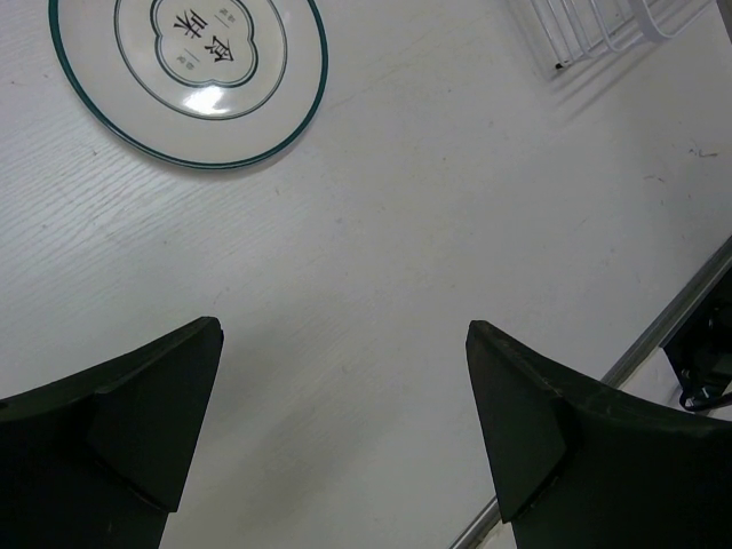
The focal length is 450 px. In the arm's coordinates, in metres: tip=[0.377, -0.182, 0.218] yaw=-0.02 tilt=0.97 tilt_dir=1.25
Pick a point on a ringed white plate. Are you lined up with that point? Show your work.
Ringed white plate: at (209, 85)
Spot straight below the gripper: (243, 307)
Gap right in the image ~ -0.028 m
Gap up in the image ~ 0.161 m
Image right, in the arm's axes = (cos(yaw), sin(yaw)) = (cos(-0.02), sin(-0.02)) = (1.000, -0.020)
Image up, in the arm's axes = (-sin(yaw), cos(yaw)) = (0.020, 1.000)
Move = gap right * image right + gap up * image up = -0.028 * (1.000, -0.020) + 0.161 * (0.020, 1.000) = (-0.025, 0.162) m
Goal = tip + move = (0.377, -0.182) + (-0.025, 0.162) = (0.352, -0.020) m
Distance to move = sqrt((-0.025)**2 + 0.162**2) = 0.164 m
Lined up (within 0.02 m)? 0.164 >= 0.02, so no
